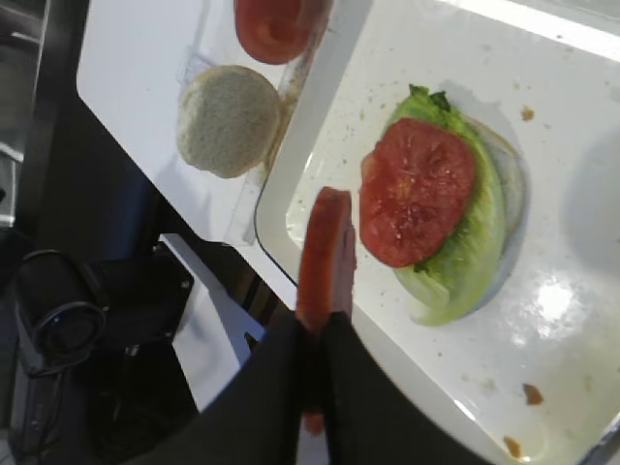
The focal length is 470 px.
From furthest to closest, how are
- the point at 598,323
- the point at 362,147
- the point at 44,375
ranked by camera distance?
1. the point at 44,375
2. the point at 362,147
3. the point at 598,323

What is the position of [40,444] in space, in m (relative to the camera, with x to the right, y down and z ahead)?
(-0.315, 0.262, 0.550)

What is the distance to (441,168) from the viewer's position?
0.801 ft

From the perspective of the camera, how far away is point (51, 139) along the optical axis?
77.9 cm

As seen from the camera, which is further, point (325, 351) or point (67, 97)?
point (67, 97)

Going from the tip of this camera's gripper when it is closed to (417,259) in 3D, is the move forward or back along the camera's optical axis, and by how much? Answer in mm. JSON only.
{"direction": "forward", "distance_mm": 136}

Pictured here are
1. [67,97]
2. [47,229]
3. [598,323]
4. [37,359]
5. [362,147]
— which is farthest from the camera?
[47,229]

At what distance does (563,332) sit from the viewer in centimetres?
23.6

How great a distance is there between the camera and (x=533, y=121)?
9.67 inches

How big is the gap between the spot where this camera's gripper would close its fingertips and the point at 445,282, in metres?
0.155

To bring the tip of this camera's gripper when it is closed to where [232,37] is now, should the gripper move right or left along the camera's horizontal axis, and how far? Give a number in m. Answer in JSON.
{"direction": "left", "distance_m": 0.072}

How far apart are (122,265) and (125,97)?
0.215 meters

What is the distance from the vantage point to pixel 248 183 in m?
0.415

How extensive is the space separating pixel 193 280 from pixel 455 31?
375mm

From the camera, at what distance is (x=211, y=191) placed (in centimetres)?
45.7

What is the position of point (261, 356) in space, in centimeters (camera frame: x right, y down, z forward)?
(-1.0, 2.7, 9.3)

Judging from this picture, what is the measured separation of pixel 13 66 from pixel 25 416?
0.582 m

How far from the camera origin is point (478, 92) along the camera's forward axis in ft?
0.871

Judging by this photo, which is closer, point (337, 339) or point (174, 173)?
point (337, 339)

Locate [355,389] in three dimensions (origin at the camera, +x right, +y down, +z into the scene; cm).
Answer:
(0.7, 2.9, 8.1)

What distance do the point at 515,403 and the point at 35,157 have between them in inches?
31.43

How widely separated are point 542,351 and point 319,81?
0.216 m

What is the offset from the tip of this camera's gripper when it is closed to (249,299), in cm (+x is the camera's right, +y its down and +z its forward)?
(-7.2, 6.1, 42.2)

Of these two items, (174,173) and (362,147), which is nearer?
(362,147)

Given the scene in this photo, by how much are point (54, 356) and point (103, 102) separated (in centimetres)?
33.7

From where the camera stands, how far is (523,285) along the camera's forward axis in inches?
9.82

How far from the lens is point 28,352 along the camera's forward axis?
44.9cm
